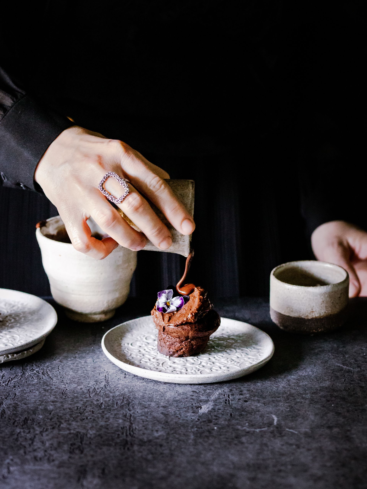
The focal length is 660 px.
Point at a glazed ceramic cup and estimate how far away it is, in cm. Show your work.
Location: (84, 275)
Endpoints: (36, 232), (119, 305)
Span in pixels = √((119 - 36)² + (305 - 232)²) = 111 px
True span ≈ 11.7 cm
Depth = focal length × true span / span in pixels = 660 × 11.7 / 111 = 69.6 cm
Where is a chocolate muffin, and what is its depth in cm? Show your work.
Location: (184, 322)
Endpoints: (171, 356), (197, 287)
Span in pixels = √((197 - 171)² + (356 - 287)²) = 74 px
True span ≈ 7.0 cm
Depth = focal length × true span / span in pixels = 660 × 7.0 / 74 = 62.4 cm
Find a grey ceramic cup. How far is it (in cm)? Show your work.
Location: (308, 296)
Endpoints: (270, 297), (347, 295)
Span in pixels = √((347 - 270)² + (297 - 295)²) = 77 px
True span ≈ 7.9 cm
Depth = focal length × true span / span in pixels = 660 × 7.9 / 77 = 67.7 cm
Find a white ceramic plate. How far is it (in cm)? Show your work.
Location: (198, 368)
Endpoints: (103, 351), (272, 354)
Span in pixels = √((272 - 103)² + (354 - 351)²) = 169 px
True span ≈ 16.1 cm
Depth = focal length × true span / span in pixels = 660 × 16.1 / 169 = 62.9 cm
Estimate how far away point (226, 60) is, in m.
0.825
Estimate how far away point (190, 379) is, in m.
0.575
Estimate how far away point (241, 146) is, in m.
0.878
